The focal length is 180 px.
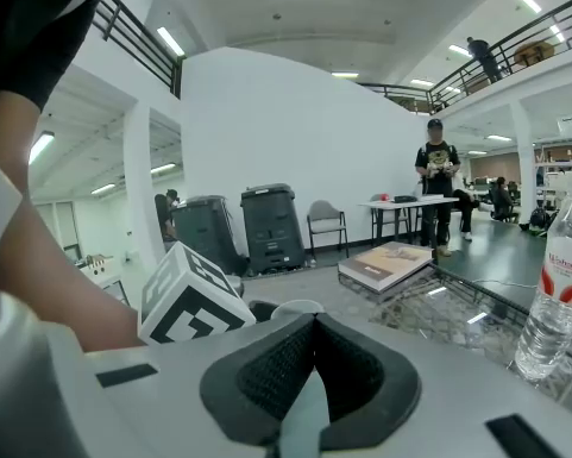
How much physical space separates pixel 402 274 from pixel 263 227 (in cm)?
160.8

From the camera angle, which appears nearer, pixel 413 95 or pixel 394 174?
pixel 394 174

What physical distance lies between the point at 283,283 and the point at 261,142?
7.848 feet

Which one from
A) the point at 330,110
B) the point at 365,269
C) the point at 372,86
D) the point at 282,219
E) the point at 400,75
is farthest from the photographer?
the point at 400,75

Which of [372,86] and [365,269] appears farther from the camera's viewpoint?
[372,86]

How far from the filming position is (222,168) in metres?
2.510

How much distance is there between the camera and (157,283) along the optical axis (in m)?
0.132

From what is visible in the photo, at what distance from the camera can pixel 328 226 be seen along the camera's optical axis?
7.690 feet

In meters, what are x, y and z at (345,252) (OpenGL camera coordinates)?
(0.832, -0.341, -2.429)

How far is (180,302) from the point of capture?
11.4cm

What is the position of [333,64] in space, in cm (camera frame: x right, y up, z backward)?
(150.1, 595.3, -497.5)

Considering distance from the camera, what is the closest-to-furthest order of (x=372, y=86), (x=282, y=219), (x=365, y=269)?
(x=365, y=269)
(x=282, y=219)
(x=372, y=86)

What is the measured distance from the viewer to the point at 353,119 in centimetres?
230.1

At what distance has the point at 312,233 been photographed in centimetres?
221.8

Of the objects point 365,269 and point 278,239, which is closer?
point 365,269

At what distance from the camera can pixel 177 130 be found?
260.6 cm

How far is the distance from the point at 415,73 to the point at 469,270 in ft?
22.477

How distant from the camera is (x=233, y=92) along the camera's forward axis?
231.0 centimetres

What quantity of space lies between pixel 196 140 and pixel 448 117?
530.0cm

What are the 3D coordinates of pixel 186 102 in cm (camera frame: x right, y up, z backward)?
(-164.7, 196.4, -238.9)

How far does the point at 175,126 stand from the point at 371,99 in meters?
3.126

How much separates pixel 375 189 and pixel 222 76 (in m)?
2.951

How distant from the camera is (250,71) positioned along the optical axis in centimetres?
223.2
